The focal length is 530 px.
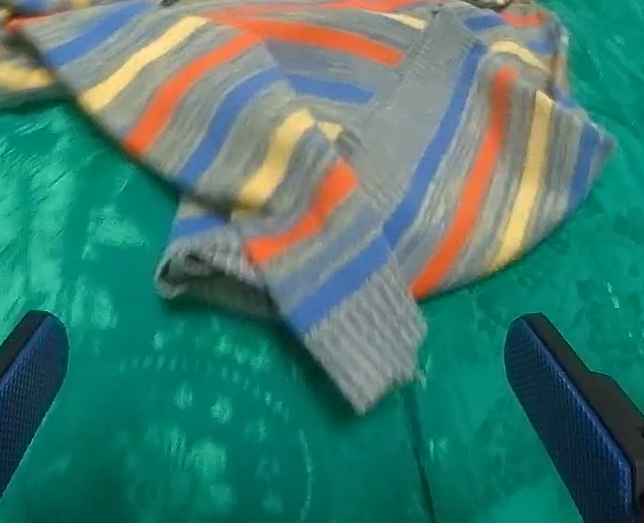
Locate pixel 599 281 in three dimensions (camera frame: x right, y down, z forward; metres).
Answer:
(0.141, 0.016, 0.240)

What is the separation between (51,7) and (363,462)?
0.246 metres

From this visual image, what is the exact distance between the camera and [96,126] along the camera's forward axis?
20.1cm

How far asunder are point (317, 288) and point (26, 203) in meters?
0.119

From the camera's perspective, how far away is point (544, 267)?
234 millimetres

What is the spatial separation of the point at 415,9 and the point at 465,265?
0.537 feet

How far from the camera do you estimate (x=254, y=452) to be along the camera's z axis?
17.4 centimetres

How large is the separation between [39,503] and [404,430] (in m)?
0.134

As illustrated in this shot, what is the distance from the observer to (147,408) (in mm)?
169

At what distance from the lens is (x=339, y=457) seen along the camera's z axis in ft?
0.595

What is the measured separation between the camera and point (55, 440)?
0.511 ft

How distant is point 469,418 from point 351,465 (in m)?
0.051

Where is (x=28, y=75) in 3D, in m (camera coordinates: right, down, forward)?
(-0.130, -0.078, 0.192)

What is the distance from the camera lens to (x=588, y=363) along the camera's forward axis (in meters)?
0.221

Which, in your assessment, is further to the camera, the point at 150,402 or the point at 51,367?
the point at 150,402

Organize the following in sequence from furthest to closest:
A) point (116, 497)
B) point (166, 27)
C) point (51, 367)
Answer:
1. point (166, 27)
2. point (116, 497)
3. point (51, 367)

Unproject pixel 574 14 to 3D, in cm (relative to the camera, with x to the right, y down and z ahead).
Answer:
(20.5, -18.5, 34.4)

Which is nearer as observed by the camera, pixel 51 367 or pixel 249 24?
pixel 51 367

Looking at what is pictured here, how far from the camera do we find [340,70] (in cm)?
23.8

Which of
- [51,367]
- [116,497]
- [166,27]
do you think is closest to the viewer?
[51,367]

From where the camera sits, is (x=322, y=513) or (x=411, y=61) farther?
(x=411, y=61)

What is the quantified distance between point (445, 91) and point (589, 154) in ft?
0.268

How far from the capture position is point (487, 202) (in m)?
0.227
